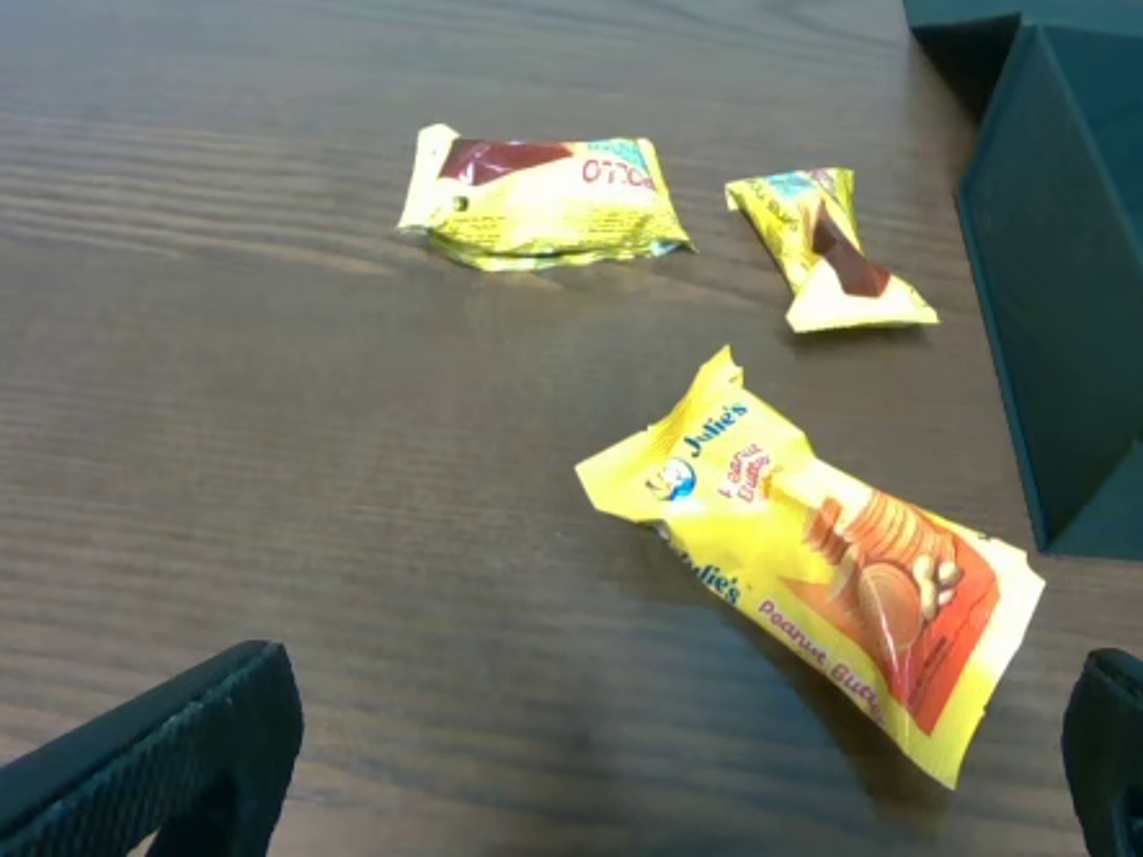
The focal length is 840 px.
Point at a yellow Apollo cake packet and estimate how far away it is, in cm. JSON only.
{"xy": [519, 202], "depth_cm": 29.9}
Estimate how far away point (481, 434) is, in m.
0.267
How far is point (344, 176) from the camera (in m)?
0.346
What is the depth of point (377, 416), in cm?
26.8
